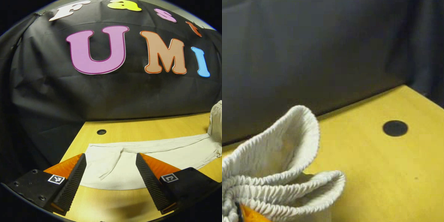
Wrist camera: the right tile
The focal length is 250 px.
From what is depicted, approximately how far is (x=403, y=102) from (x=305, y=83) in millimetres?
309

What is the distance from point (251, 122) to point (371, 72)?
0.379 meters

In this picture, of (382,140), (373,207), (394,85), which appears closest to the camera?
(373,207)

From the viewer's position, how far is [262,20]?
0.483 m

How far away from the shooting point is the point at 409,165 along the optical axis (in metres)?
0.497

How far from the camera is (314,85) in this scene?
63.8 cm

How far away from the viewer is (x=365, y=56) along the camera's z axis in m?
0.663

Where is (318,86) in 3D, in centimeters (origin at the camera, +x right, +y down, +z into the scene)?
(-3.8, -7.2, 64.4)

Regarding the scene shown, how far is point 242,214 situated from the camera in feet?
0.384

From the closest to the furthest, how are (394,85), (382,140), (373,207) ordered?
1. (373,207)
2. (382,140)
3. (394,85)

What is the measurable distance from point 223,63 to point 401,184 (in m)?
0.489

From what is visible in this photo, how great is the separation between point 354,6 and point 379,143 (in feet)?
1.226

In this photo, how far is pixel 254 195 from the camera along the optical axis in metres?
0.141

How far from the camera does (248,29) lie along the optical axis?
1.581 ft

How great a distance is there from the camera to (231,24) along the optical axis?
0.454 metres

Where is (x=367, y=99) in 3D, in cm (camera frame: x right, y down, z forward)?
(11.1, -4.0, 76.4)

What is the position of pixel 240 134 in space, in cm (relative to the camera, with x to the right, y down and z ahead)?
(-25.3, 7.6, 62.4)

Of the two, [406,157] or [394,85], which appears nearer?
[406,157]

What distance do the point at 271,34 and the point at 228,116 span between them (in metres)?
0.262

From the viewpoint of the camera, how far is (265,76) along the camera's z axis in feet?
1.841

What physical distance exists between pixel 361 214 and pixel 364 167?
0.132 m

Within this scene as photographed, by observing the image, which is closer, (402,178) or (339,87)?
(402,178)
